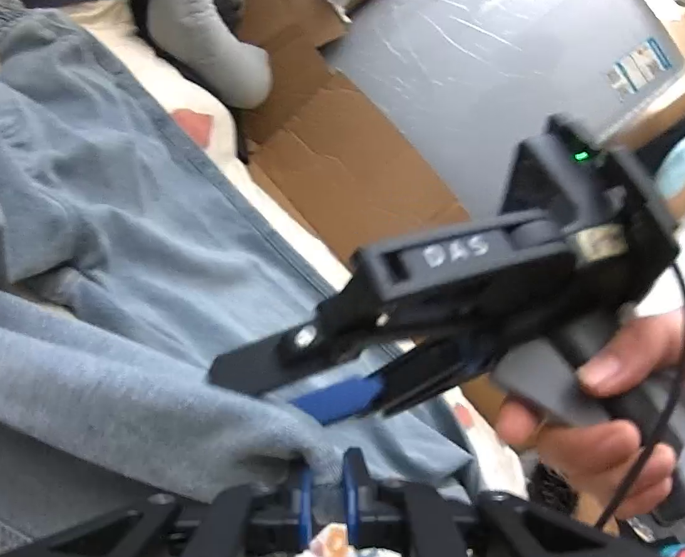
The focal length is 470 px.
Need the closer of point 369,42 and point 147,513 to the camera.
point 147,513
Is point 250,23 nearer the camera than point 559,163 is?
No.
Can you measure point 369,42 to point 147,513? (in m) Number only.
0.801
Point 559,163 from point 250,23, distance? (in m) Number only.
0.708
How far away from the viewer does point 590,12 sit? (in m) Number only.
0.627
